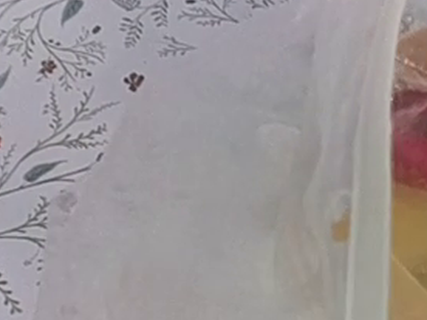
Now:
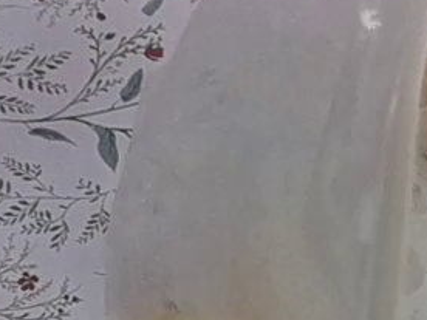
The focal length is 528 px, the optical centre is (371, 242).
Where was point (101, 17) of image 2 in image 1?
out of view
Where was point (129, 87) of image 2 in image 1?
out of view
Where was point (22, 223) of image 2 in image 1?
out of view
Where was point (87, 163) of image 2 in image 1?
out of view
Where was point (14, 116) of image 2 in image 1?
out of view
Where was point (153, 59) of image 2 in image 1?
out of view
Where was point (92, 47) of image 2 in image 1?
out of view
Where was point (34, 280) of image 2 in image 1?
out of view
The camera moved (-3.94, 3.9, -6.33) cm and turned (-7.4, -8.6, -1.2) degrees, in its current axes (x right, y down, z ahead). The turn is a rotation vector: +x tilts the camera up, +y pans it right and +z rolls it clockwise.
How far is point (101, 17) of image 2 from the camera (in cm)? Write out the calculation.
Same point in image 1: out of view, so can't triangulate
Depth ~ 37.3 cm
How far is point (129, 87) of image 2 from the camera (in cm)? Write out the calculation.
Same point in image 1: out of view, so can't triangulate
Depth ~ 36.8 cm
